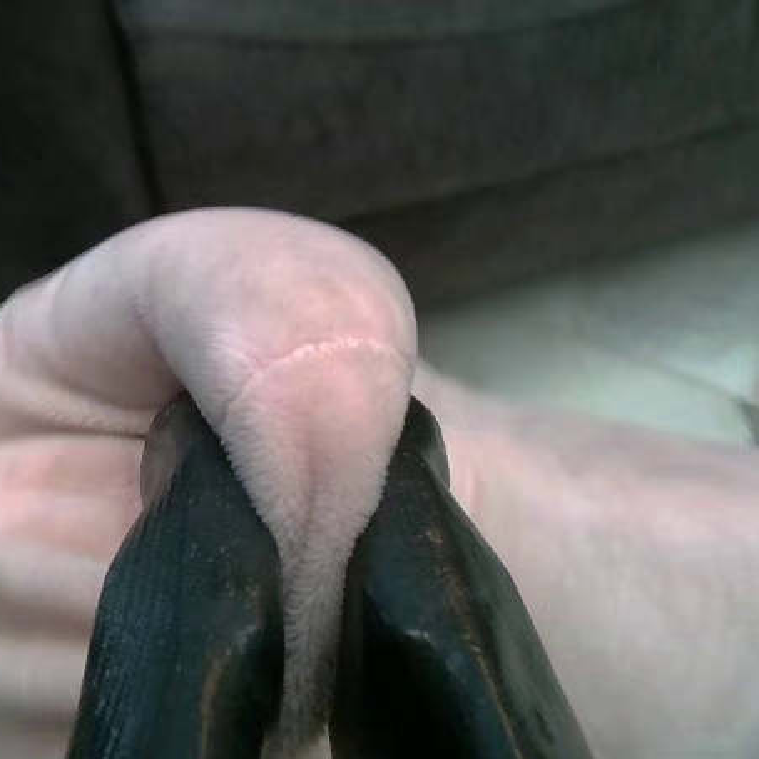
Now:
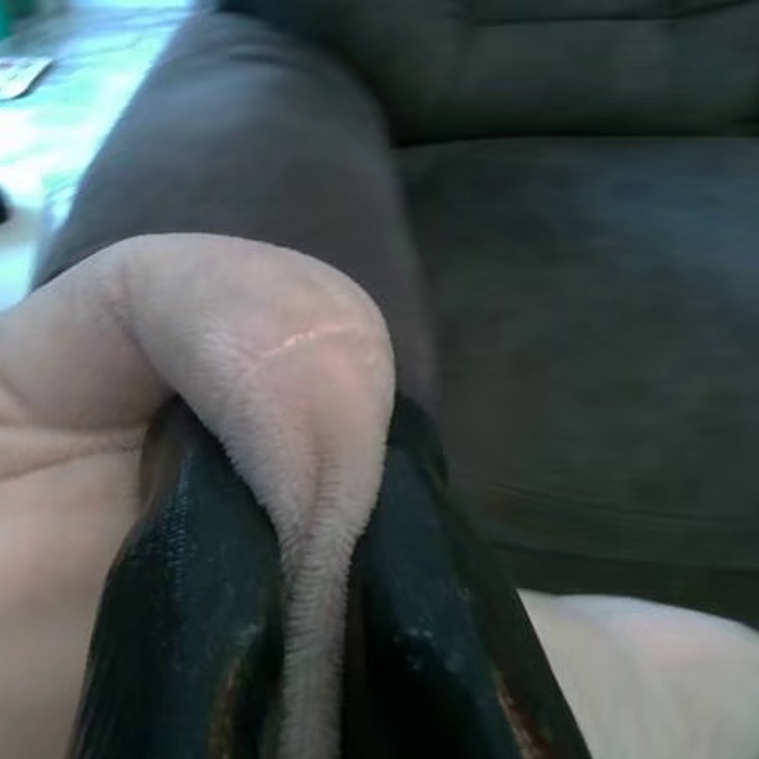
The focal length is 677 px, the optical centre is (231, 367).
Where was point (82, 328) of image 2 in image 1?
moved
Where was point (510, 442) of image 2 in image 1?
out of view
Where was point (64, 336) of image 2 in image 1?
moved
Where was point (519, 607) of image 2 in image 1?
on the gripper
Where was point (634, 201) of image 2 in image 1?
out of view
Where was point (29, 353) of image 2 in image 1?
moved
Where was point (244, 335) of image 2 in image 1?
moved
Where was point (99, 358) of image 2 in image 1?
moved
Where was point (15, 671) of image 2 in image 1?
moved
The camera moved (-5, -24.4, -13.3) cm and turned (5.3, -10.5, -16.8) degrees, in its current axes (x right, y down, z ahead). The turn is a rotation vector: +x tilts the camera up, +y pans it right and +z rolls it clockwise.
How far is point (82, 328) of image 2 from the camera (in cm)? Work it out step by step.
In image 1: it moved, so can't triangulate
Estimated depth ≈ 9.7 cm
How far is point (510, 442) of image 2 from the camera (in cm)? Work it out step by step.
In image 1: out of view, so can't triangulate
Estimated depth ≈ 48.3 cm
